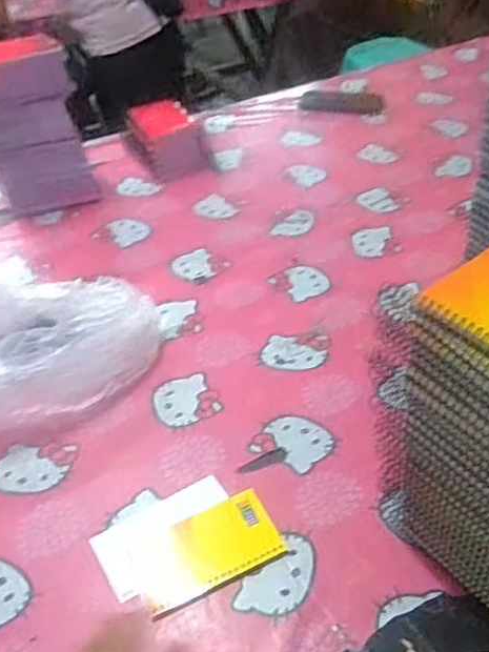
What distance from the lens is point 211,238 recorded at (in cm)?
102.2

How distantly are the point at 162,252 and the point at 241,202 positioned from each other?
181mm

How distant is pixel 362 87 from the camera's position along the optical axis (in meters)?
1.427

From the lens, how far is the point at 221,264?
96.1cm

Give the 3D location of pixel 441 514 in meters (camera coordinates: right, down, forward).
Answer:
(0.160, 0.154, 0.486)

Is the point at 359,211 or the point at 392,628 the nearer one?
the point at 392,628

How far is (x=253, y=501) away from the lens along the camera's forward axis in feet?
1.990

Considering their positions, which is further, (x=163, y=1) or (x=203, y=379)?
(x=163, y=1)

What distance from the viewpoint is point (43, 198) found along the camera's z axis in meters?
1.146

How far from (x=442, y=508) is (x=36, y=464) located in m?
0.430

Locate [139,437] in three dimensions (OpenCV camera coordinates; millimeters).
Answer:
(-111, 126, 703)

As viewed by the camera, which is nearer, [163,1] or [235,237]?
[235,237]

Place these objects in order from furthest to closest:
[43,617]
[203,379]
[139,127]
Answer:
[139,127]
[203,379]
[43,617]

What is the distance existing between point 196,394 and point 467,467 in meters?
0.389

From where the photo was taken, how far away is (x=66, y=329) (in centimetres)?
73.2

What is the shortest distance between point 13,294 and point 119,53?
4.565ft

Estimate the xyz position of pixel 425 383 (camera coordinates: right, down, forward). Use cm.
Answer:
(12.4, 4.0, 42.0)

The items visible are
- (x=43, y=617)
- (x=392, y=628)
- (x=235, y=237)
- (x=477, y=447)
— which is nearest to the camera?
(x=477, y=447)

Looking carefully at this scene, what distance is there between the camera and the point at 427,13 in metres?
2.492

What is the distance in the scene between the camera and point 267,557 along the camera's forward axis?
564 millimetres

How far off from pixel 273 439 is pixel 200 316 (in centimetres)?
24.4

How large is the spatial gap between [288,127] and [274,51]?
1468mm

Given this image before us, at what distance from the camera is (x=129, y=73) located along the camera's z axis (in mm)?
2036
